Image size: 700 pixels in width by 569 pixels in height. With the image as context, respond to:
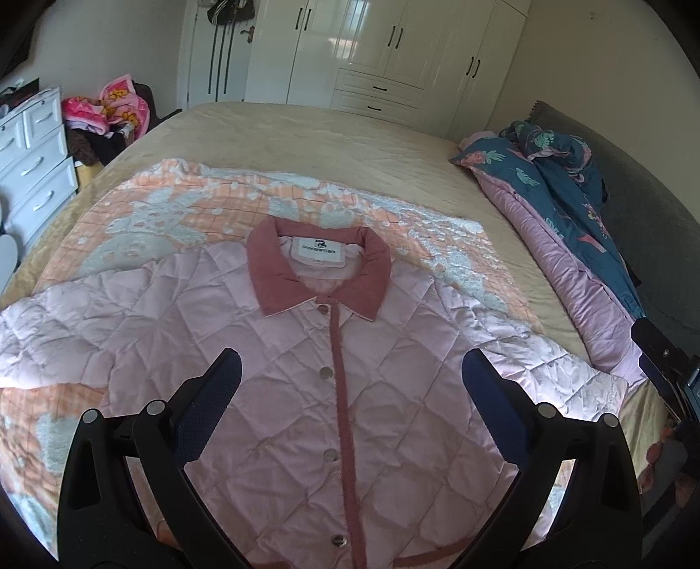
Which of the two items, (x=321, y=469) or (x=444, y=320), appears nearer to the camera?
(x=321, y=469)

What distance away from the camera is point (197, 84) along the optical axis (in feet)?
6.74

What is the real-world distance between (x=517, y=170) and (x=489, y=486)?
1.05 metres

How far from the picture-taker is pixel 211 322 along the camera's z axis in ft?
1.00

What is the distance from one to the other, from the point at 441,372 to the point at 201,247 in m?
0.40

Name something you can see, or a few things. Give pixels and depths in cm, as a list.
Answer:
- pale pink quilted jacket (271, 385): 27.7 cm
- orange patterned blanket (184, 210): 46.6 cm
- tan bed (333, 145): 89.9 cm
- dusty-red collar (370, 281): 40.3 cm

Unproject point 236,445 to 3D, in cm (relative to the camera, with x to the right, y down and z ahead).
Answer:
(-11.4, 16.8, 21.6)

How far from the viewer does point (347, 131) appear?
3.524ft

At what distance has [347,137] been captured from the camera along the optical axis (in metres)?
1.00

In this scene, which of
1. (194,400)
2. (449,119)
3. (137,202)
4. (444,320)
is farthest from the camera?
(449,119)

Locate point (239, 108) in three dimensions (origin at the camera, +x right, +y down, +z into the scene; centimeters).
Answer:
(-55.5, -85.6, 107.9)

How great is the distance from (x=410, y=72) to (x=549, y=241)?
209.4 cm

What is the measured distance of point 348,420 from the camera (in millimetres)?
270

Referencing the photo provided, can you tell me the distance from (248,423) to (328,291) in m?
0.22

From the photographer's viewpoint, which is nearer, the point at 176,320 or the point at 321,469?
the point at 321,469

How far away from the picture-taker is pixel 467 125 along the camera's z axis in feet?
7.31

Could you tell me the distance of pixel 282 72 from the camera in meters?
1.77

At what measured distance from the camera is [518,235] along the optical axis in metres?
0.79
